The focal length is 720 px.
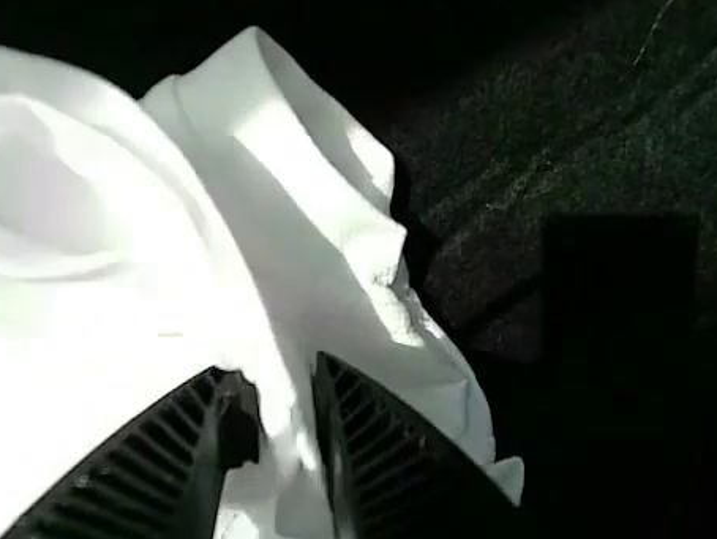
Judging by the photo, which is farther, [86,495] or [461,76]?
[461,76]

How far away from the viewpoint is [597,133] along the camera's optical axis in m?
0.16

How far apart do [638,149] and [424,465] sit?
0.10 m

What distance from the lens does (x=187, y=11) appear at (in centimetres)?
15.1

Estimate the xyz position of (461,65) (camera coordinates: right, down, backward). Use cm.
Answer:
(2.2, -4.4, -15.7)

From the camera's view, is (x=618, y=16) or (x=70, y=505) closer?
(x=70, y=505)

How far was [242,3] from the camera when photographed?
5.95 inches

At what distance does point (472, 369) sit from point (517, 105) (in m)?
0.06

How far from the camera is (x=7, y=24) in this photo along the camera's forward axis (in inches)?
5.86

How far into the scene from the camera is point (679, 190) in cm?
16.7

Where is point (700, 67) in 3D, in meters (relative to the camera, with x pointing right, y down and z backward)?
(0.074, -0.044, -0.161)

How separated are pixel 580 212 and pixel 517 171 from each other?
0.058 feet

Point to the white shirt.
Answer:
(100, 272)

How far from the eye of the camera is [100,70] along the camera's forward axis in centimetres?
15.3

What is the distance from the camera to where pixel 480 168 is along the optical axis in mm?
162

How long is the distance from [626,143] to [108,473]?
127mm

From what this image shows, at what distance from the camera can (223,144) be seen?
14.7cm
